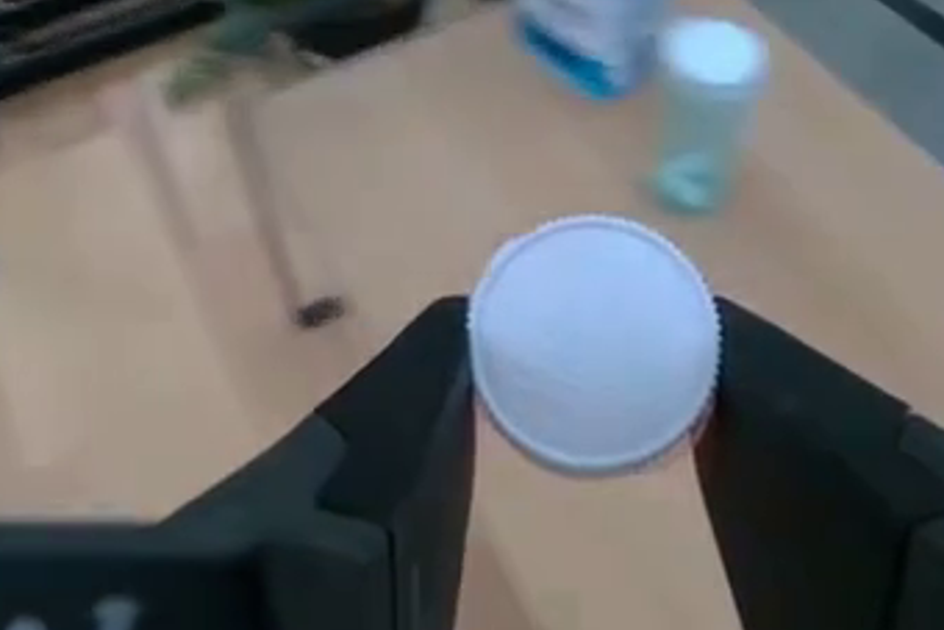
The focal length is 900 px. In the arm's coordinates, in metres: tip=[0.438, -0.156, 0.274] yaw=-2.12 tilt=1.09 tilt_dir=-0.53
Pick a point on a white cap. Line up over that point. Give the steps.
White cap: at (592, 320)
Spot straight below the gripper: (575, 343)
Error right in the image ~ 0.001 m
Error up in the image ~ -0.008 m, ignoring height (the point only appears above the landing spot because of the viewpoint)
Image right, in the arm's axes = (cos(yaw), sin(yaw)) = (cos(-2.12), sin(-2.12)) = (-0.522, -0.853)
Image up, in the arm's axes = (-sin(yaw), cos(yaw)) = (0.853, -0.522)
Move = error right * image right + error up * image up = 0.001 * (-0.522, -0.853) + (-0.008) * (0.853, -0.522) = (-0.007, 0.003) m
Goal = tip + move = (0.438, -0.156) + (-0.007, 0.003) = (0.431, -0.153) m
Length of the move = sqrt((-0.007)**2 + 0.003**2) = 0.008 m
Lined up already (within 0.02 m)? 0.008 < 0.02, so yes
